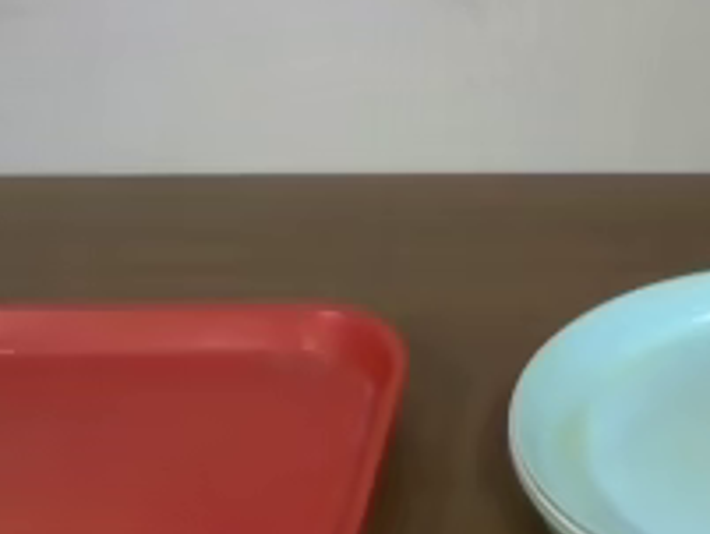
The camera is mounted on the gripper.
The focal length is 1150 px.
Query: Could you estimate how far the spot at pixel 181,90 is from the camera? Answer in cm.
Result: around 64.7 centimeters
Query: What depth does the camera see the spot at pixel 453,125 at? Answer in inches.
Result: around 24.5 inches
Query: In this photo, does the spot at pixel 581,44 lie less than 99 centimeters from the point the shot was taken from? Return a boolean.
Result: true
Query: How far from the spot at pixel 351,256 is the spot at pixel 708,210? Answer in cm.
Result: around 17.9 centimeters
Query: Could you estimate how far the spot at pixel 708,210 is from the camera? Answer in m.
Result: around 0.558 meters
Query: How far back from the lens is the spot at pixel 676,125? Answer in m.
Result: around 0.592 meters
